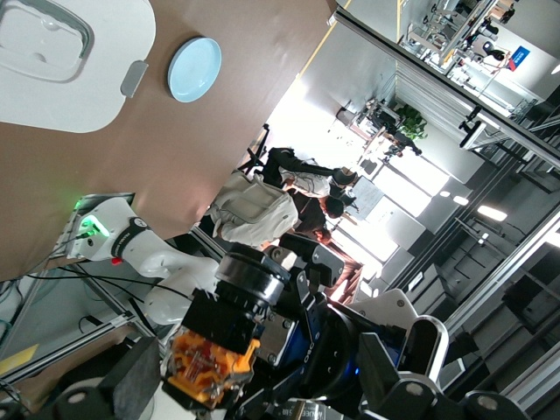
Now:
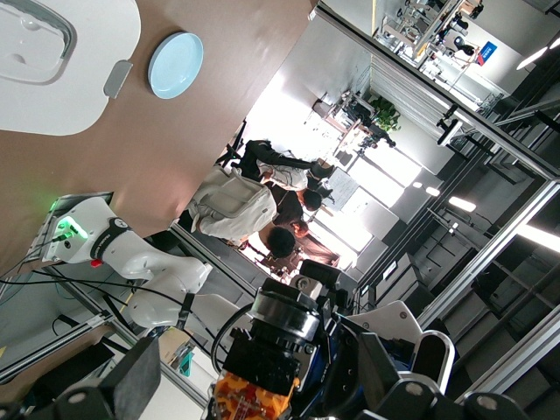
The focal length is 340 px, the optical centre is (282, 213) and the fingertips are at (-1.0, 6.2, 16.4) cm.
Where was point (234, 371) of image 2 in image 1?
[191, 327]
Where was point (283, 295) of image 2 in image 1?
[247, 256]
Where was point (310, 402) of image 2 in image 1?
[285, 378]
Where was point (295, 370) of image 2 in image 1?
[252, 330]
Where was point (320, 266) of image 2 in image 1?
[302, 240]
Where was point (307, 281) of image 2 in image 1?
[281, 251]
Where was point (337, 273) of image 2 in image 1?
[314, 246]
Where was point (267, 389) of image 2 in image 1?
[221, 346]
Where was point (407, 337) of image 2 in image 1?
[401, 324]
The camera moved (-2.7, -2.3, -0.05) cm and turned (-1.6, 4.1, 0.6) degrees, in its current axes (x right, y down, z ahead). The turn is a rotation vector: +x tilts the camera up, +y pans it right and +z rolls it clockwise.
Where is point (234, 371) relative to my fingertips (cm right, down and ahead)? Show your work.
Same point in image 1: (191, 327)
Lens distortion: small
Corrected for the turn = (191, 327) rotated by (1.6, -4.1, -0.6) degrees = (167, 320)
Shift in x = 167 - 234 = -67 px
Pixels from centre = 167 - 282 = -115 px
Depth = (focal length * move right - pixels from centre * move ahead) / shift = (340 * (-2.7) - (-115) * (-0.05)) / (-67) = (-918 - 5.75) / (-67) = -923.75 / (-67) = 13.8 cm
Right of the camera = (x - centre x) * depth / focal length = (234 - 282) * 13.8 / 340 = -1.9 cm
Down from the camera = (y - centre y) * depth / focal length = (371 - 213) * 13.8 / 340 = 6.4 cm
From the fingertips = (right, down, depth) - fingertips = (-1.9, 6.4, 13.8) - (-1.0, 6.2, 16.4) = (-0.9, 0.2, -2.6) cm
Between the fingers? maybe
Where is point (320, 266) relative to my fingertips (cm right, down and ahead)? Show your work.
Same point in image 1: (302, 240)
Lens distortion: small
Corrected for the turn = (302, 240) rotated by (1.6, -4.1, -0.6) degrees = (278, 230)
Shift in x = 278 - 320 = -42 px
Pixels from centre = 278 - 282 = -4 px
Depth = (focal length * move right - pixels from centre * move ahead) / shift = (340 * (-2.7) - (-4) * (-0.05)) / (-42) = (-918 - 0.2) / (-42) = -918.2 / (-42) = 21.9 cm
Right of the camera = (x - centre x) * depth / focal length = (320 - 282) * 21.9 / 340 = 2.4 cm
Down from the camera = (y - centre y) * depth / focal length = (266 - 213) * 21.9 / 340 = 3.4 cm
From the fingertips = (right, down, depth) - fingertips = (2.4, 3.4, 21.9) - (-1.0, 6.2, 16.4) = (3.4, -2.8, 5.5) cm
Between the fingers? no
